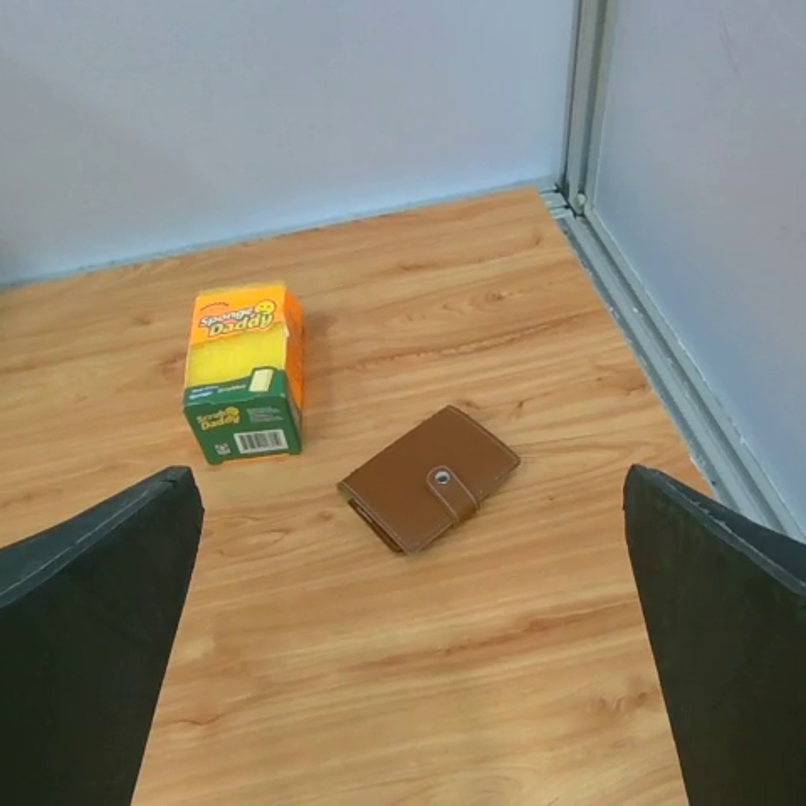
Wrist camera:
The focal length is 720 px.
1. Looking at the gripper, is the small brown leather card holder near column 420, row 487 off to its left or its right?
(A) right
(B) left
(A) right
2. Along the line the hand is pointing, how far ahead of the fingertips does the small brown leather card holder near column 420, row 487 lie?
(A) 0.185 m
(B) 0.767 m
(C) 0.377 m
(A) 0.185 m
